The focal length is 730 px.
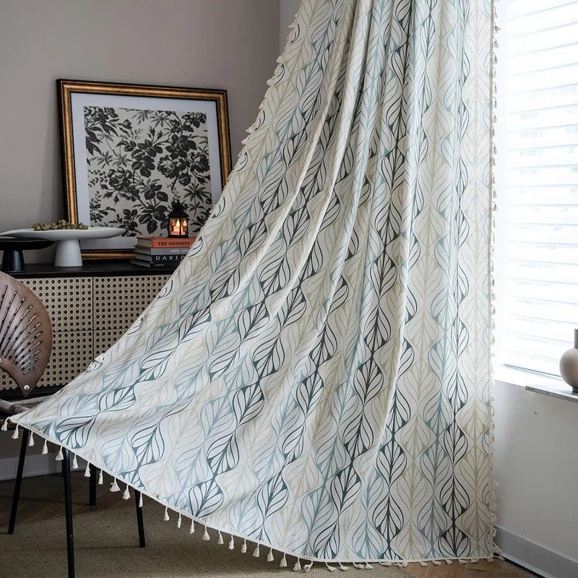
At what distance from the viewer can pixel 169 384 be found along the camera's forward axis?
98.4 inches

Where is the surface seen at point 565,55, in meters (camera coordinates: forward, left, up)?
(2.39, -0.91, 0.77)

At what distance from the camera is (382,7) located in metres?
2.59

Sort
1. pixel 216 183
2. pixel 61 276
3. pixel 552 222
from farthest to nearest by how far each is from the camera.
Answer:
1. pixel 216 183
2. pixel 61 276
3. pixel 552 222

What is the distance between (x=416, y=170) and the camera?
2.55 metres

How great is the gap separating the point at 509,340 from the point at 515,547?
0.72 metres

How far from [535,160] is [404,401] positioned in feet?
3.12

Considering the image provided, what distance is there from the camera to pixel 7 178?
11.0 ft

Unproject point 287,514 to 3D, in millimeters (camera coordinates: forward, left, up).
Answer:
(2486, 6, -771)

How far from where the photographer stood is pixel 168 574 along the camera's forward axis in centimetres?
240

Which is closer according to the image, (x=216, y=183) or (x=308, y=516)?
(x=308, y=516)

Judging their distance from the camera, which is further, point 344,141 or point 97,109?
point 97,109

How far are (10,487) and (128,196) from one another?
4.77ft

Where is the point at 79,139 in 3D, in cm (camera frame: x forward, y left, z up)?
(348, 101, 72)

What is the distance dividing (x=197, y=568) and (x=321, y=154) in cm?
152

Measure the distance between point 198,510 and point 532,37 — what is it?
1.96 meters

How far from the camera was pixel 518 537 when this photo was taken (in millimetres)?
2520

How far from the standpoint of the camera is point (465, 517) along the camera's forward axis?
101 inches

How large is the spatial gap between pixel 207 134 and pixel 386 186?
1488 millimetres

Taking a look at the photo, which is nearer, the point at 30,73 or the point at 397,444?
the point at 397,444

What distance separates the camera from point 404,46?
101 inches

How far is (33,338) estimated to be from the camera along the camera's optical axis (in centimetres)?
272

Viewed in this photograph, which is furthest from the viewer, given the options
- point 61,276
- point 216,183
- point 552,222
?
point 216,183
